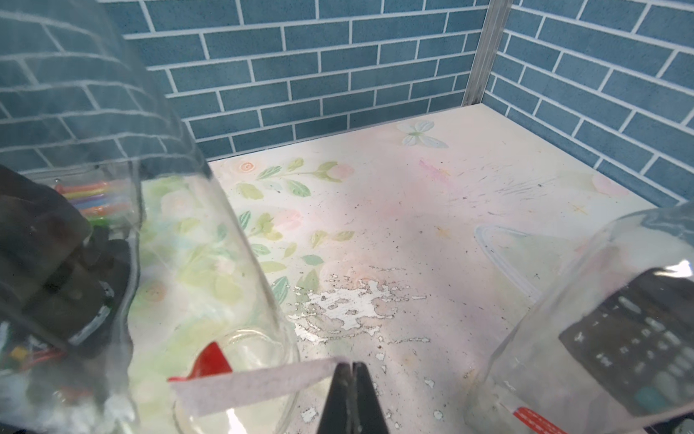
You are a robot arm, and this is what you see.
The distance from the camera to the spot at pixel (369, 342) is 28.4 cm.
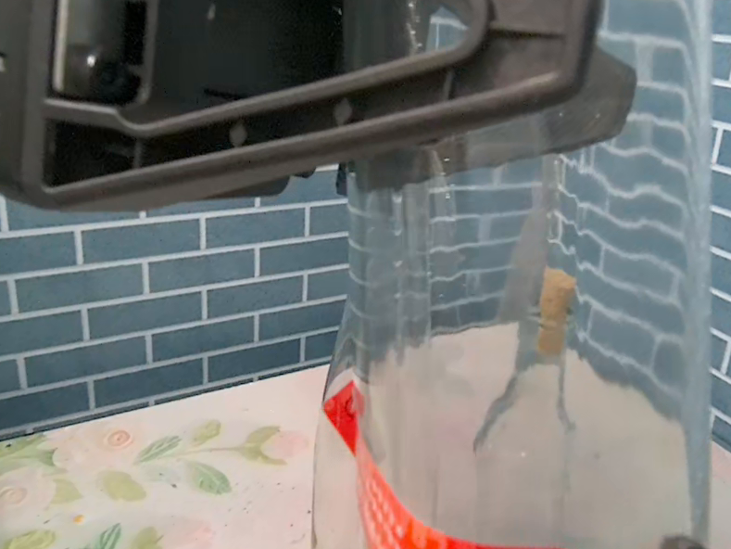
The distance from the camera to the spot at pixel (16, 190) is 9.7 cm.
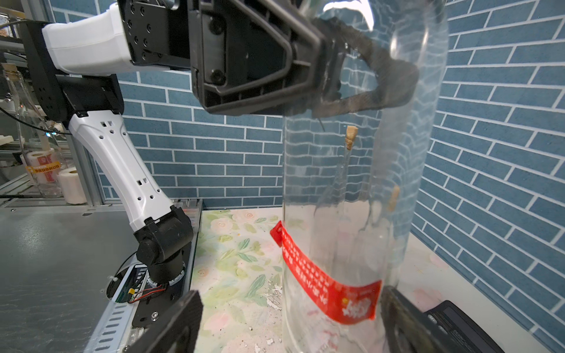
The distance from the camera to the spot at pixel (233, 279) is 45.2 cm.
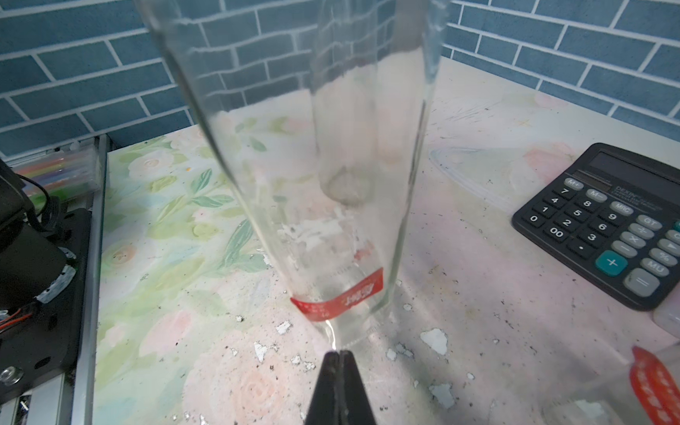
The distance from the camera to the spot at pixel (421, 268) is 25.9 cm.
